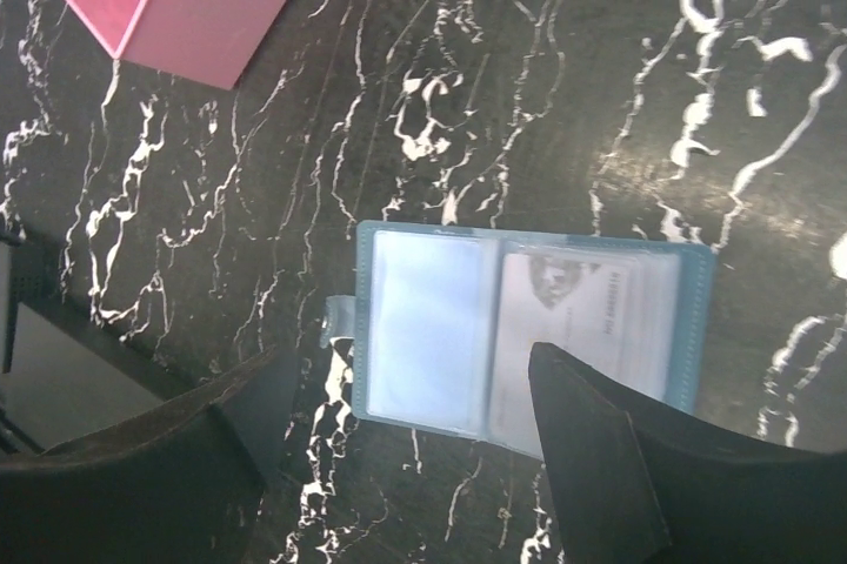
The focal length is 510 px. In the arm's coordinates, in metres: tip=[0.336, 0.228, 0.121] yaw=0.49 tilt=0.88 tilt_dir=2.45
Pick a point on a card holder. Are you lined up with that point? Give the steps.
Card holder: pixel (467, 293)
Spot straight below the gripper: (496, 314)
Gap right in the picture ~ -0.015 m
Gap up in the picture ~ 0.009 m
Picture right, in the arm's axes = (cos(yaw), sin(yaw)) = (cos(0.49), sin(0.49)) = (0.882, 0.471)
Picture up, in the arm's axes = (-sin(yaw), cos(yaw)) = (-0.471, 0.882)
Move = gap right * picture right + gap up * picture up = -0.015 * (0.882, 0.471) + 0.009 * (-0.471, 0.882) = (-0.017, 0.001) m
Goal = tip + move = (0.336, 0.228) + (-0.017, 0.001) = (0.319, 0.229) m
Length of the move = sqrt((-0.017)**2 + 0.001**2) = 0.017 m
Lined up (within 0.02 m)? 0.017 < 0.02, so yes
